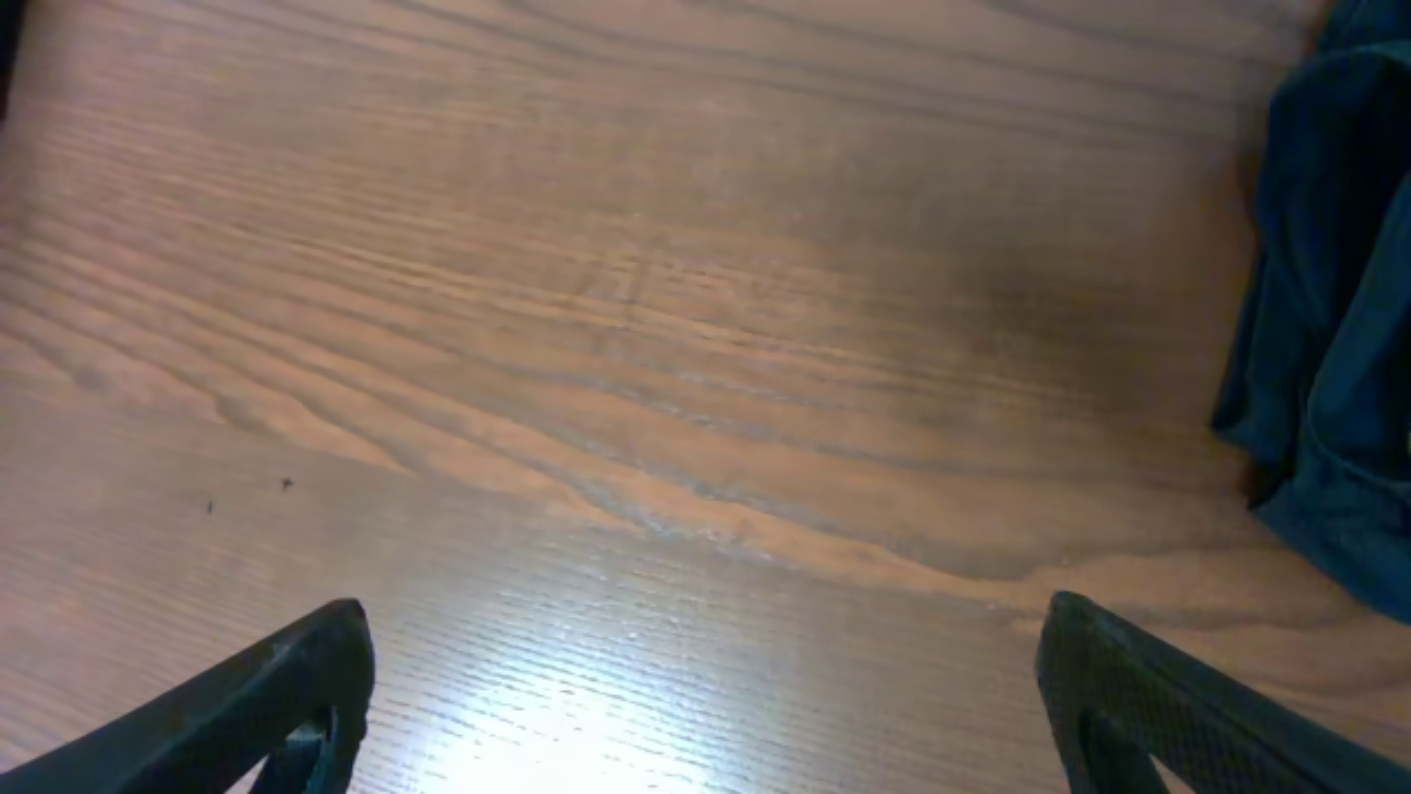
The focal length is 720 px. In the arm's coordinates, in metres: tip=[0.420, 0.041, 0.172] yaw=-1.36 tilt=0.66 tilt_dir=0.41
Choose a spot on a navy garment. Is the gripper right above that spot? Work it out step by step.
Navy garment: pixel (1345, 331)
Going straight down, the gripper lands at: (774, 589)
Offset right in the picture ≈ 0.188 m
Offset up in the picture ≈ 0.085 m
Picture right, in the arm's axes = (cos(yaw), sin(yaw)) = (cos(-1.36), sin(-1.36)) = (0.209, -0.978)
Picture up, in the arm's axes = (-sin(yaw), cos(yaw)) = (0.978, 0.209)
Move = offset right * picture right + offset up * picture up = 0.188 * (0.209, -0.978) + 0.085 * (0.978, 0.209) = (0.122, -0.166) m
New position = tip + move = (0.420, 0.041) + (0.122, -0.166) = (0.542, -0.125) m
Distance to move = sqrt(0.122^2 + (-0.166)^2) = 0.206 m
Lined up (within 0.02 m)? 0.206 >= 0.02, so no
